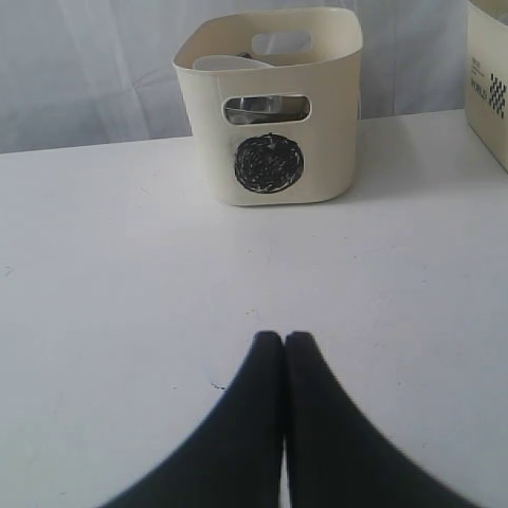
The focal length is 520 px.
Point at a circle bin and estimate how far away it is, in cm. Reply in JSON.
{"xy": [293, 161], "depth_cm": 49.3}
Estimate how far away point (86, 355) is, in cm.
37.2
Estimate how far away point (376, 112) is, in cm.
77.6
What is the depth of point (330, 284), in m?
0.42
